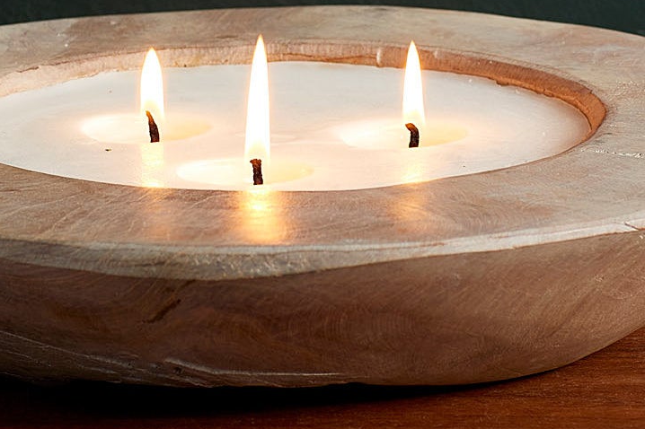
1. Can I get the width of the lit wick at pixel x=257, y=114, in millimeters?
The estimated width of the lit wick at pixel x=257, y=114 is 6 millimeters.
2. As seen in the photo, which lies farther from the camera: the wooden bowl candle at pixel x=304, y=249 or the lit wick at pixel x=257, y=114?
Between the wooden bowl candle at pixel x=304, y=249 and the lit wick at pixel x=257, y=114, the one lying at greater depth is the lit wick.
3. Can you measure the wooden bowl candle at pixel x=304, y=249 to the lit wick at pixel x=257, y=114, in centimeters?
A straight line from the wooden bowl candle at pixel x=304, y=249 to the lit wick at pixel x=257, y=114 would be 11.0 centimeters long.
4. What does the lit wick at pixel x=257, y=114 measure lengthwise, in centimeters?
Taking its longest dimension, the lit wick at pixel x=257, y=114 measures about 4.7 centimeters.
